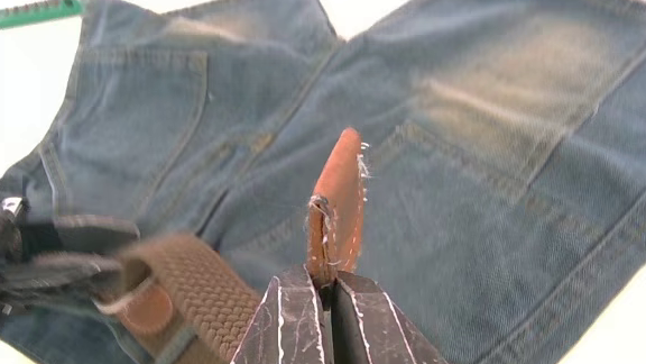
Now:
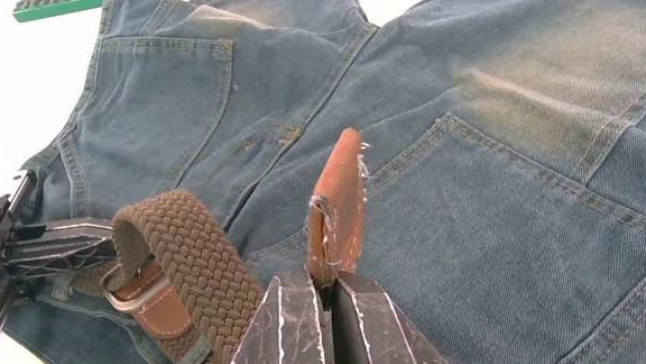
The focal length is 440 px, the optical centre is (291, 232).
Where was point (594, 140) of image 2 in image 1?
[536, 146]
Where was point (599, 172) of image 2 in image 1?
[540, 175]
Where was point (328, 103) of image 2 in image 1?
[297, 112]
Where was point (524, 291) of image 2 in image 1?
[470, 283]
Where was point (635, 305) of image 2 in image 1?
[565, 293]
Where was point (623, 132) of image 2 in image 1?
[561, 138]
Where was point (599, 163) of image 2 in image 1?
[540, 167]
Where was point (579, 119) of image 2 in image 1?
[523, 127]
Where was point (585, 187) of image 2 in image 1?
[527, 188]
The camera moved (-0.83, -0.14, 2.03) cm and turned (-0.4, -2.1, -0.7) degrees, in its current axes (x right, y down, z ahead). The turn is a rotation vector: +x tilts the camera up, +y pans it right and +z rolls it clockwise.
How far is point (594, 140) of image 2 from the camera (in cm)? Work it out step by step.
Match in image 1: (536, 146)
Lens distortion: too large to triangulate
Estimated depth ~ 25.2 cm
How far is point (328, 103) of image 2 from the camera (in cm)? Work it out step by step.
Match in image 1: (297, 112)
Lens distortion: small
With the camera's turn undone = (297, 112) rotated by (0.4, 2.1, 0.7) degrees = (315, 109)
Disparity in x = 315 - 328 = -13 px
Pixels from centre = 315 - 291 = 24 px
Depth = (focal length * move right - pixels from centre * move ahead) / disparity = (440 * (-0.83) - 24 * 2.03) / (-13) = (-365.2 - 48.72) / (-13) = -413.92 / (-13) = 31.8 cm
